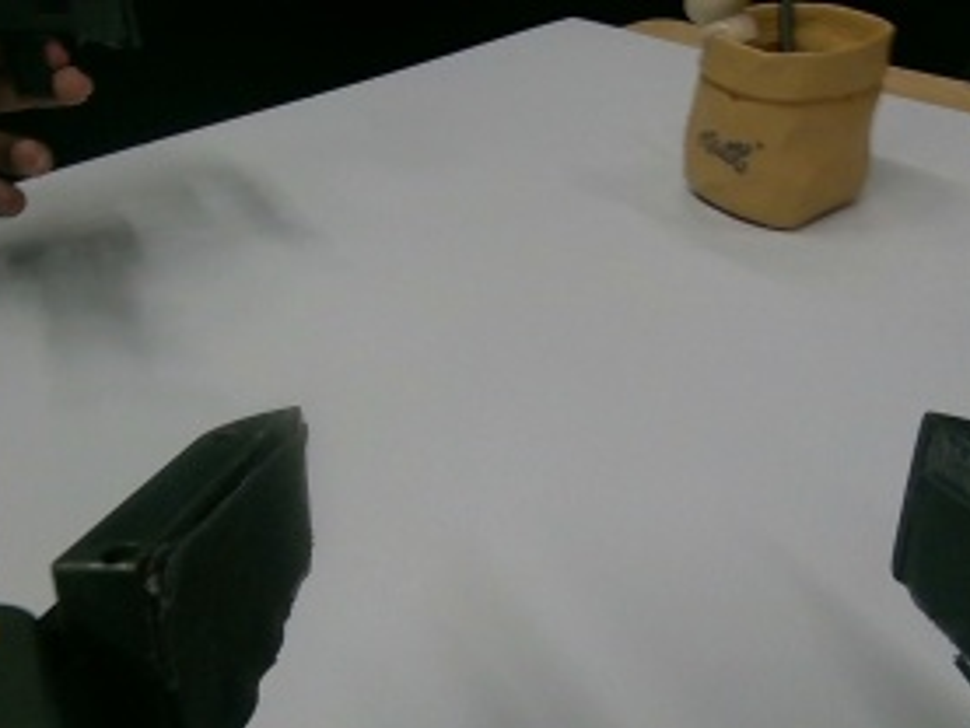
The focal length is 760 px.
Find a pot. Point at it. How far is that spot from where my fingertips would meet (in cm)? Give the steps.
Where the fingertips would meet: pixel (587, 463), depth ≈ 11.2 cm
Pot: pixel (786, 113), depth ≈ 31.1 cm
Forward = object depth - fingertip depth = 31.1 - 11.2 = 19.9 cm
Right of the fingertips ≈ 9.7 cm
Down from the fingertips ≈ -13.2 cm
Straight-line distance = sqrt(forward^2 + right^2 + down^2) = sqrt(19.9^2 + 9.7^2 + (-13.2)^2) = 25.8 cm
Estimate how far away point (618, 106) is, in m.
0.490
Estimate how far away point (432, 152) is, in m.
0.470
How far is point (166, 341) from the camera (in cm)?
33.8
